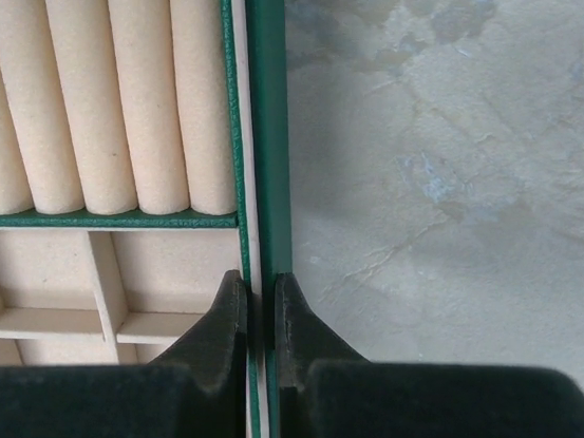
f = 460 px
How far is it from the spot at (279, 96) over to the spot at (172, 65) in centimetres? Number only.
3.8
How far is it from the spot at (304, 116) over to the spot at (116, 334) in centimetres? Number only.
10.1
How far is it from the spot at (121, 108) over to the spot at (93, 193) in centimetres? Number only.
2.5
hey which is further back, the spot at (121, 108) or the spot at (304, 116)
spot at (304, 116)
